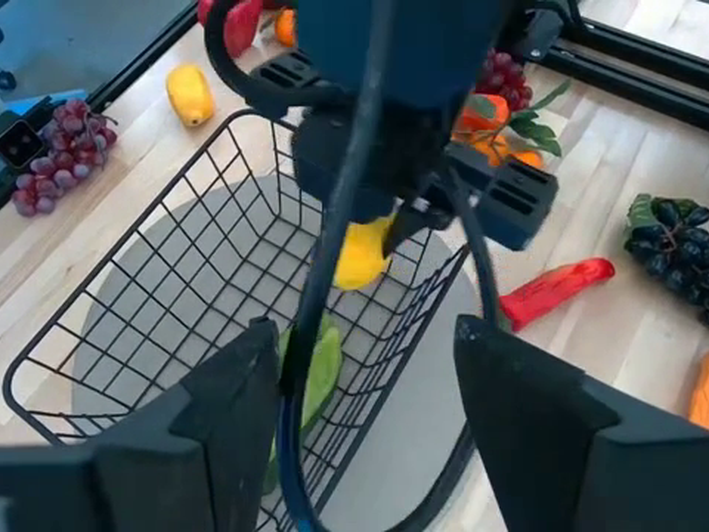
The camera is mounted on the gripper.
Relative to the camera, point (612, 277) sits at a depth of 464 mm.
Relative to the camera, point (588, 436) sits at a depth of 64 mm.
Of the two, point (61, 37) and point (703, 377), the farther is point (61, 37).
Measured from the camera, point (470, 485) is 388 mm away.
The depth of point (423, 445) is 399 mm.
In this image, the depth of point (616, 374) is roughly 426 mm.
The segment joining point (61, 37) and point (423, 445) has a length of 2022 mm.
The actual distance between point (588, 436) and point (612, 277) is close to 452 mm.
